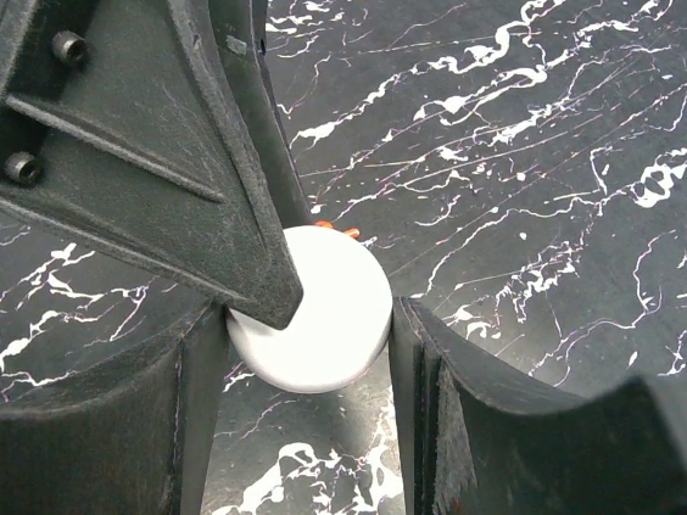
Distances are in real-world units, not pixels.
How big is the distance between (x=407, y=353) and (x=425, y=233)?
0.722 ft

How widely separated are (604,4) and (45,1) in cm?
47.4

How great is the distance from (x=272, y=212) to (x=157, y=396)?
0.053 metres

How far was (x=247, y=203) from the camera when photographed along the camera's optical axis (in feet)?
0.388

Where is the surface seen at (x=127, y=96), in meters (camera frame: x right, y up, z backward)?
(-0.052, 0.039, -0.114)

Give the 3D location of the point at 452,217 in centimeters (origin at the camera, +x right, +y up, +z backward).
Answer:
(7.7, 2.9, -34.1)

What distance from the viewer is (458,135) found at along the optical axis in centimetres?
36.8

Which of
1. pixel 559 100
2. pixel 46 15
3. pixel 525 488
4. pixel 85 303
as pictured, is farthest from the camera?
pixel 559 100

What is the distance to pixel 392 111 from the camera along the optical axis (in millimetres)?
377

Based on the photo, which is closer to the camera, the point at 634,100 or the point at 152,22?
the point at 152,22

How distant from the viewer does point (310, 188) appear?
349mm

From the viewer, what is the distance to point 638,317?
1.025 ft

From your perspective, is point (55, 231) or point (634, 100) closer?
point (55, 231)

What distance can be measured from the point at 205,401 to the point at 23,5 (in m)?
0.095

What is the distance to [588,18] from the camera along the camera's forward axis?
41.7 cm

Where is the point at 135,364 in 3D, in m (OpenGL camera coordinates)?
(-0.039, -0.020, -0.088)

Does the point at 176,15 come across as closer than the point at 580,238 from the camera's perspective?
Yes

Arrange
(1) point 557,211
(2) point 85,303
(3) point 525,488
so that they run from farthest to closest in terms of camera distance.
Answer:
(1) point 557,211 → (2) point 85,303 → (3) point 525,488

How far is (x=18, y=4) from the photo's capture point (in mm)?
96

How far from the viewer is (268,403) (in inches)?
11.47

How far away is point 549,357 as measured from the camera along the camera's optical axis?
302mm

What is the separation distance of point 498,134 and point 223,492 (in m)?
0.311

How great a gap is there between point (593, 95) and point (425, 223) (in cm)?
18.4
